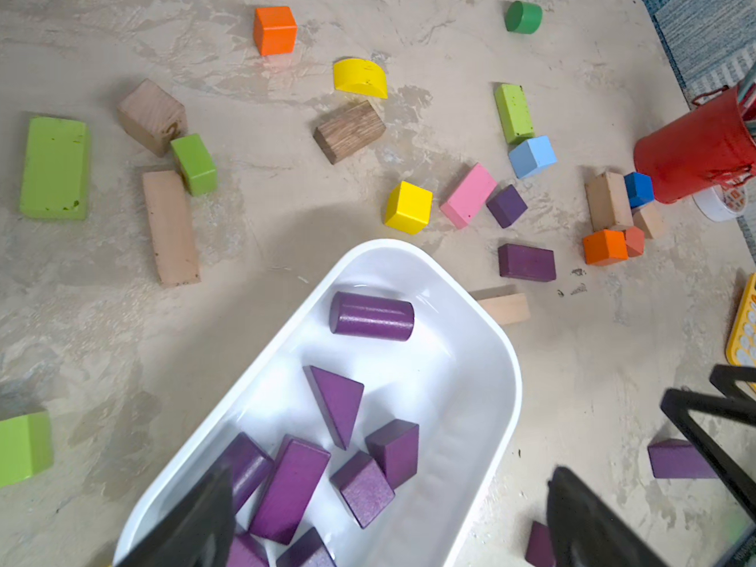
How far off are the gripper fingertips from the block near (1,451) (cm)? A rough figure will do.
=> The fingertips are 22 cm from the block near (1,451).
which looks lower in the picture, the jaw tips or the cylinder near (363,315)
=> In the picture, the jaw tips appear lower than the cylinder near (363,315).
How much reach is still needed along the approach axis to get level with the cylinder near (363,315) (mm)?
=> Estimated 169 mm.
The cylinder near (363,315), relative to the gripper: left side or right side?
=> For the cylinder near (363,315), it's left.
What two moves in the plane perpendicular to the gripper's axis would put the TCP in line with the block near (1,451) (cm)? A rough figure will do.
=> The in-plane displacement from the gripper axis to the block near (1,451) amounts to 19 cm left and 7 cm down.
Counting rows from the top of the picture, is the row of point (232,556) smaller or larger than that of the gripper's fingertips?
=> The row number is larger for point (232,556).
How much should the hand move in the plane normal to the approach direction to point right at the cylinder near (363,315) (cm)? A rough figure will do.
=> The in-plane displacement from the gripper axis to the cylinder near (363,315) amounts to 2 cm left and 7 cm down.
